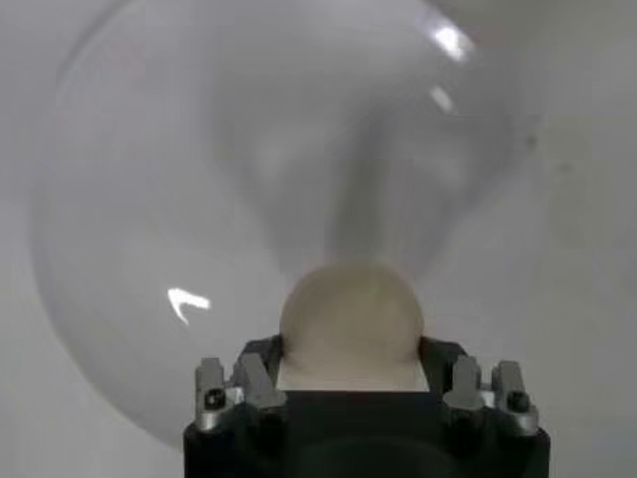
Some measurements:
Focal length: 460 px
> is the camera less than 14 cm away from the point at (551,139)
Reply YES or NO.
NO
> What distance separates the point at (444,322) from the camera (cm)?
about 30.9 cm
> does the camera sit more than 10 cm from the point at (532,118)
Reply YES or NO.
YES
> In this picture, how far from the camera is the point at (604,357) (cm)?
about 32.5 cm
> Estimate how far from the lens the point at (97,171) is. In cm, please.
about 27.8 cm
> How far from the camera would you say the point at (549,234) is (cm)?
about 30.9 cm
